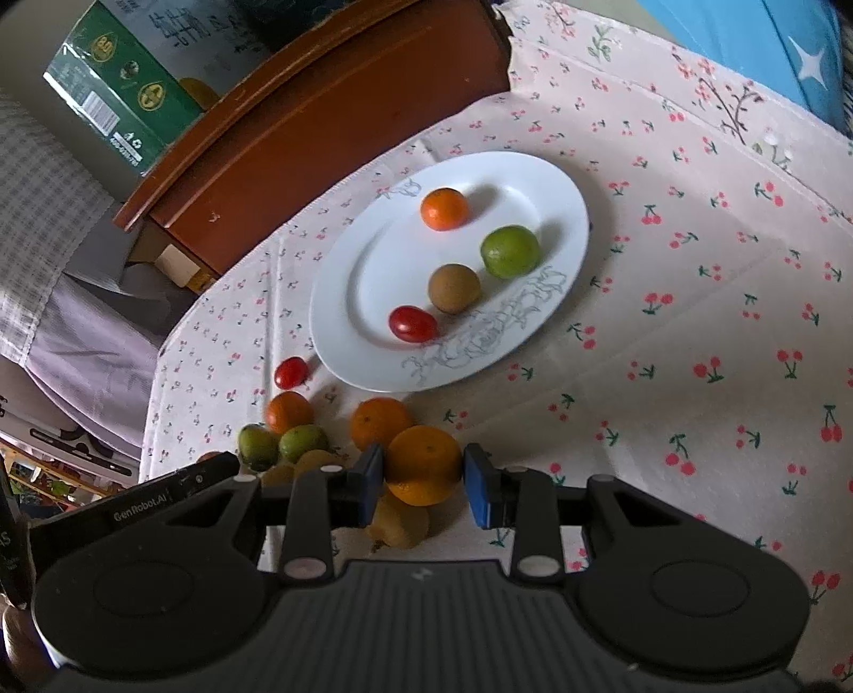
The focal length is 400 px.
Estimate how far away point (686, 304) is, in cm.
16.1
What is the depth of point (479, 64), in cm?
32.1
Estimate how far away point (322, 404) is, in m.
0.255
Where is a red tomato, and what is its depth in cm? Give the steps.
Location: (410, 323)
Edge pixels: (388, 324), (436, 324)
Apparent size = 436 − 388 = 48 px
True size ≈ 2.8 cm
Distance = focal length × true size ÷ apparent size = 400 × 2.8 ÷ 48 = 23.3 cm
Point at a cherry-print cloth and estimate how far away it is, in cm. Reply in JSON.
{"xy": [691, 369], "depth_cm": 14.7}
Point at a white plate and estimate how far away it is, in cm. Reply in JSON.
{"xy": [380, 265], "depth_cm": 29.0}
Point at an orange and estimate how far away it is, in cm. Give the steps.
Location: (425, 458)
Edge pixels: (423, 425), (423, 505)
Apparent size = 505 − 425 = 80 px
True size ≈ 2.9 cm
Distance = focal length × true size ÷ apparent size = 400 × 2.9 ÷ 80 = 14.5 cm
